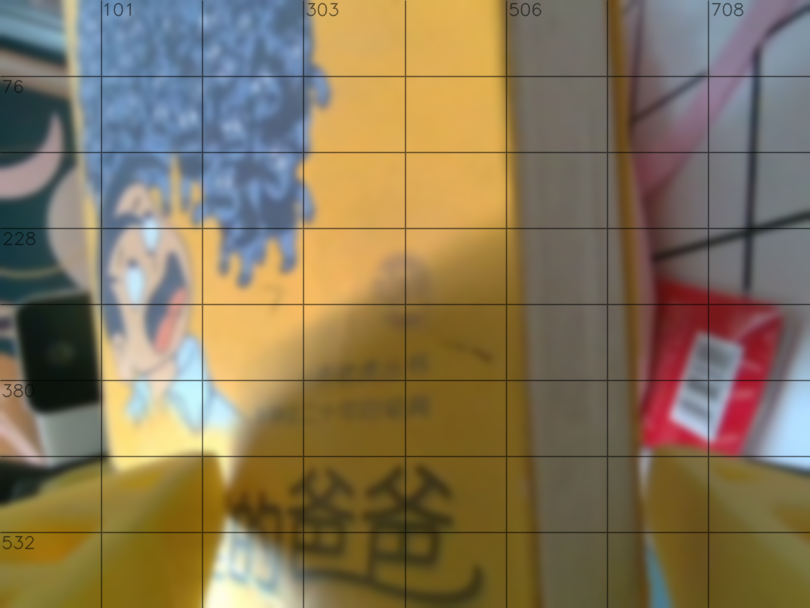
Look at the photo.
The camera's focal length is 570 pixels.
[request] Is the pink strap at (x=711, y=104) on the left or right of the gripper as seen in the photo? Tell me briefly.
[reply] Right for the pink strap at (x=711, y=104).
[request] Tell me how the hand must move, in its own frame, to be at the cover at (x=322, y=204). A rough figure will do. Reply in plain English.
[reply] 2 centimeters to the left, 4 centimeters up and 1 centimeter forward, gripper frame.
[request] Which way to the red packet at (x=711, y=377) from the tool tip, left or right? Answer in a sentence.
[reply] It's right for the red packet at (x=711, y=377).
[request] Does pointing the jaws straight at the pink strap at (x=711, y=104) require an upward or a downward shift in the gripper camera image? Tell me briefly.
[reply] Up, in the image.
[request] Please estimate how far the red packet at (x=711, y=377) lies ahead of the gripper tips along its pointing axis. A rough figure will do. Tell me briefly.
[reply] About 13 centimeters along the axis.
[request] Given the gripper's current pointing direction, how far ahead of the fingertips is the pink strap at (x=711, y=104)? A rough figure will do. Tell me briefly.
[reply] 24 centimeters or so.
